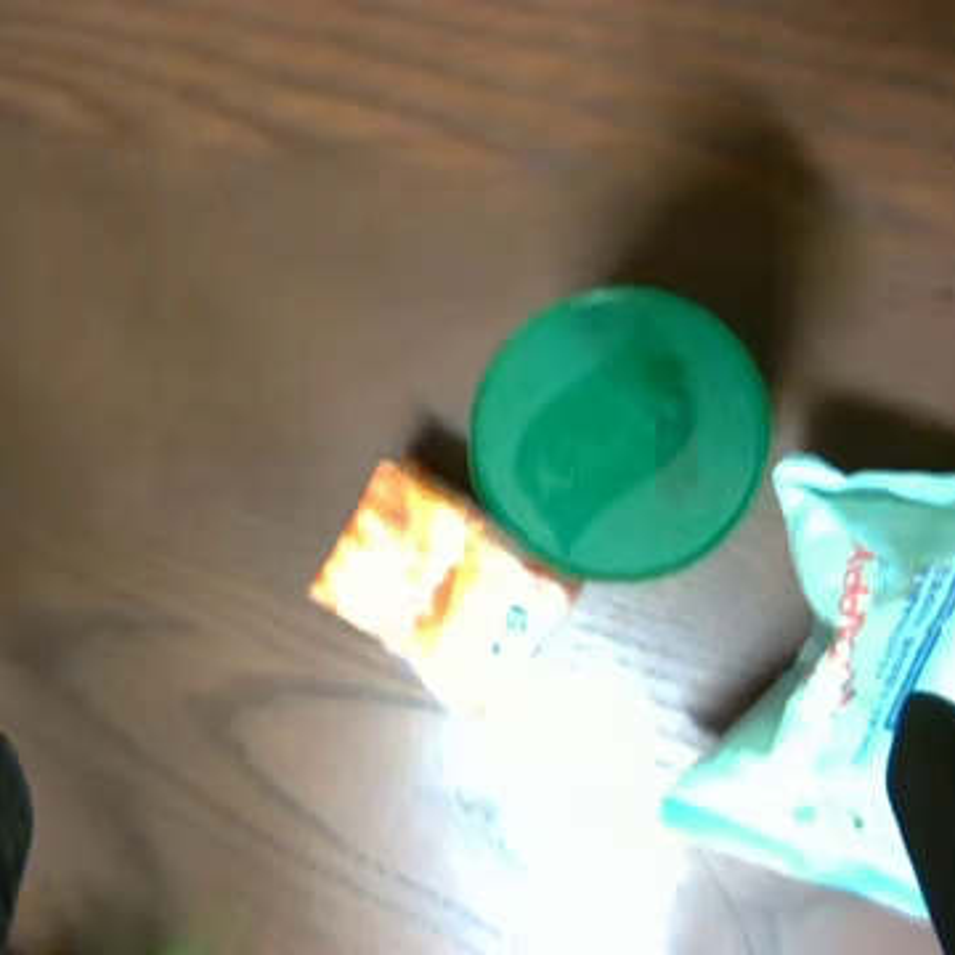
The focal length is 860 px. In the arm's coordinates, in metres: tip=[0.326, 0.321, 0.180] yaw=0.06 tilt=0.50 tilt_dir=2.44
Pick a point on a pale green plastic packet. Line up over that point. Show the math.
Pale green plastic packet: at (940, 555)
Where the gripper would land: (609, 589)
Error right in the image ≈ 0.073 m
Error up in the image ≈ 0.004 m
Image right, in the arm's axes = (cos(yaw), sin(yaw)) = (cos(0.06), sin(0.06)) = (0.998, 0.060)
Image up, in the arm's axes = (-sin(yaw), cos(yaw)) = (-0.060, 0.998)
Move = error right × image right + error up × image up = 0.073 × (0.998, 0.060) + 0.004 × (-0.060, 0.998) = (0.073, 0.008) m
Goal = tip + move = (0.326, 0.321) + (0.073, 0.008) = (0.399, 0.329) m
Length of the move = √(0.073² + 0.008²) = 0.073 m
Lined up to begin with (within 0.02 m)? 0.073 ≥ 0.02, so no
